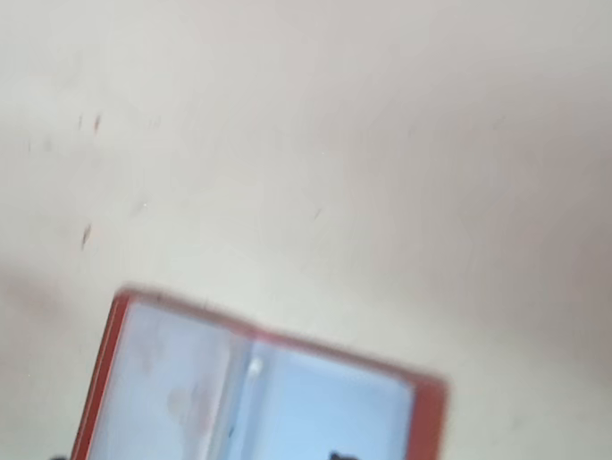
Question: How far is point (604, 345) located from point (252, 210)?
1. 23.9 centimetres 2. 15.0 centimetres 3. 9.4 centimetres
Answer: 2.

Question: Distance from camera to point (363, 178): does it exceed 50 centimetres?
1. No 2. Yes
Answer: 1.

Question: need distance point (416, 128) to point (363, 178)
1. 6.5 centimetres 2. 3.3 centimetres 3. 12.8 centimetres
Answer: 2.

Question: What distance separates point (233, 232) from the camera?
1. 13.6 centimetres 2. 6.3 centimetres 3. 29.7 centimetres 4. 2.9 centimetres
Answer: 3.

Question: how far point (185, 241) from point (207, 444)
1. 5.7 centimetres 2. 2.4 centimetres 3. 8.8 centimetres 4. 3.7 centimetres
Answer: 3.

Question: Depth comparison between point (604, 345) and point (185, 241): which is farther?
1. point (604, 345) 2. point (185, 241)
Answer: 2.

Question: What's the distance from my viewpoint to point (207, 444)?
1. 41.8 centimetres 2. 63.4 centimetres 3. 18.2 centimetres 4. 27.6 centimetres
Answer: 4.

